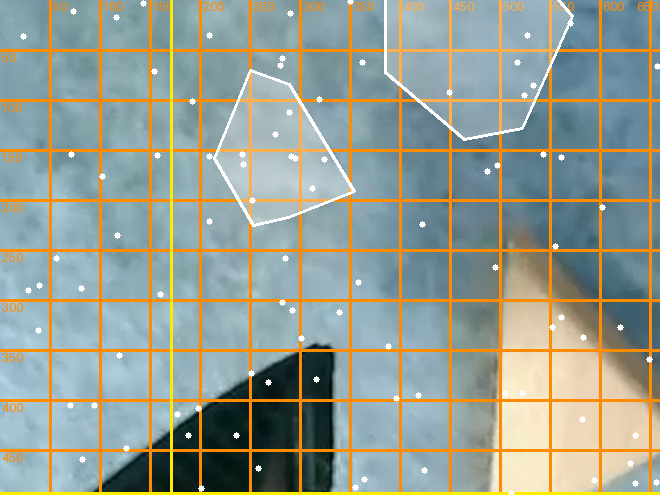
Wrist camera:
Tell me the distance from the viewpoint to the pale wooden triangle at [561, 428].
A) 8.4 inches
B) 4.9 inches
B) 4.9 inches
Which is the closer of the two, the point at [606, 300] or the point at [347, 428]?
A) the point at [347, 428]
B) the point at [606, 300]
B) the point at [606, 300]
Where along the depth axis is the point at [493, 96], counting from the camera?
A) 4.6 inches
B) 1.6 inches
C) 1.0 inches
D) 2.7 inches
A) 4.6 inches
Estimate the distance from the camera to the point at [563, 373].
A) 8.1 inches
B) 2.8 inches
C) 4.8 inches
C) 4.8 inches
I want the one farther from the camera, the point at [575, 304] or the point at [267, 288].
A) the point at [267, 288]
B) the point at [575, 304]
A) the point at [267, 288]
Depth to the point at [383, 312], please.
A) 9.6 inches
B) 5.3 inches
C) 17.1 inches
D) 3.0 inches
B) 5.3 inches
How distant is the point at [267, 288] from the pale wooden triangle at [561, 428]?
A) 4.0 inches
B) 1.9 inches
B) 1.9 inches
